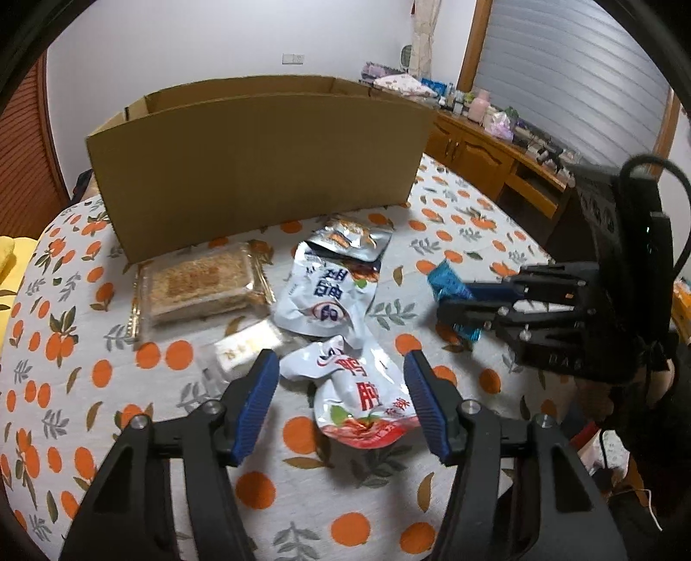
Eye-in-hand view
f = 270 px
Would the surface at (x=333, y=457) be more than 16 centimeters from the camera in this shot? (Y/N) N
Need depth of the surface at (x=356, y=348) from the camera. 15.5 centimeters
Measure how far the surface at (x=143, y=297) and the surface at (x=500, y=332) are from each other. 23.3 centimeters
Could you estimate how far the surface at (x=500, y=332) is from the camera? 13.7 centimeters
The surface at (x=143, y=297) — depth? 14.5 centimeters
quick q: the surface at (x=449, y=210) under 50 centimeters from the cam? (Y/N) Y
